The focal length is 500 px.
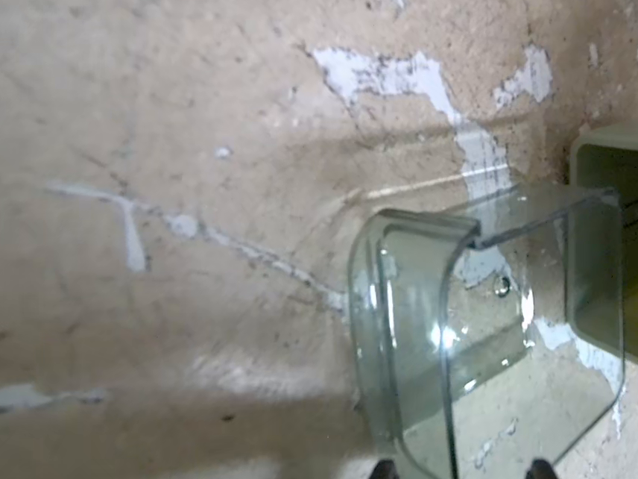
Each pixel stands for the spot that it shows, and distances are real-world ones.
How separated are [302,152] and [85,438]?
0.167 feet

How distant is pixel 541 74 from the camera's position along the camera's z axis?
4.64 inches

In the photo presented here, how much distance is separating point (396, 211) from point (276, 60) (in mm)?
35

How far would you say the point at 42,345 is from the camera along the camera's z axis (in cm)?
8.3

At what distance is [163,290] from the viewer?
0.289 feet

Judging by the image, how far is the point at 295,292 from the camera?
0.320 feet

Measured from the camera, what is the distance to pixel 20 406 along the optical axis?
8.3cm

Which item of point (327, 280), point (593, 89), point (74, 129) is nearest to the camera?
point (74, 129)

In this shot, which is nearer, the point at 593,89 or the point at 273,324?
the point at 273,324

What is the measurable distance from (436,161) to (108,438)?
7.2cm

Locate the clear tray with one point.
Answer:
(455, 339)

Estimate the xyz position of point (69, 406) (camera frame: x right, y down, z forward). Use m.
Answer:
(-0.033, 0.022, 0.086)

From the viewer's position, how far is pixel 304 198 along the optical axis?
9.5cm

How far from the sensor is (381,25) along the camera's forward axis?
0.317 feet

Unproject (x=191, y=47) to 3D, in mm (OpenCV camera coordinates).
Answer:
(-18, -28, 84)

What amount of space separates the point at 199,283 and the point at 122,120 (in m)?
0.026

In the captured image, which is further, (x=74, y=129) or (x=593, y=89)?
(x=593, y=89)

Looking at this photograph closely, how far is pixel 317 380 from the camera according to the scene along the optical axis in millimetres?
103
